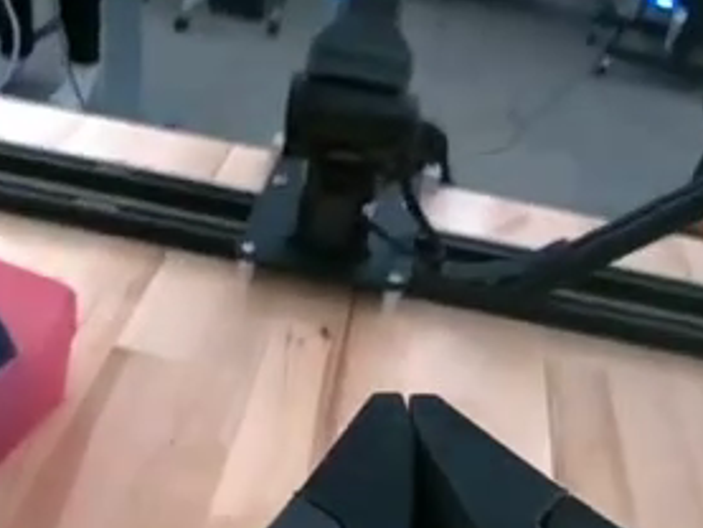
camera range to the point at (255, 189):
70.8 centimeters
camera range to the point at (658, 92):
400.7 centimeters
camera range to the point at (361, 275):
59.8 centimeters
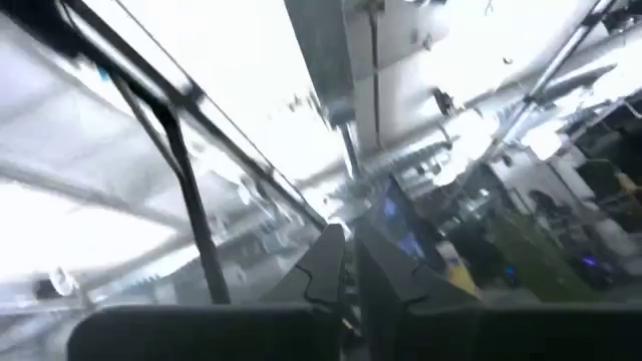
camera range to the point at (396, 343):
6.8 centimeters
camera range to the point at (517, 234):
47.6 centimeters
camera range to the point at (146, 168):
328.3 centimeters
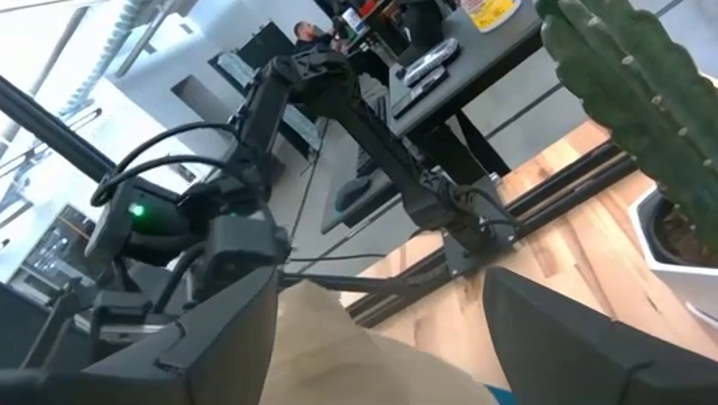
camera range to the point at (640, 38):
27.7 centimeters
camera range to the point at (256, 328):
8.4 centimeters
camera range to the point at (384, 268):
92.0 centimeters
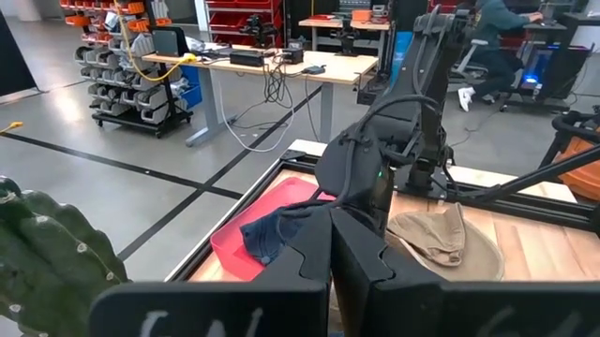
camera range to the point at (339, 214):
9.9 centimeters
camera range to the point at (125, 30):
253.6 centimeters
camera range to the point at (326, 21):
449.1 centimeters
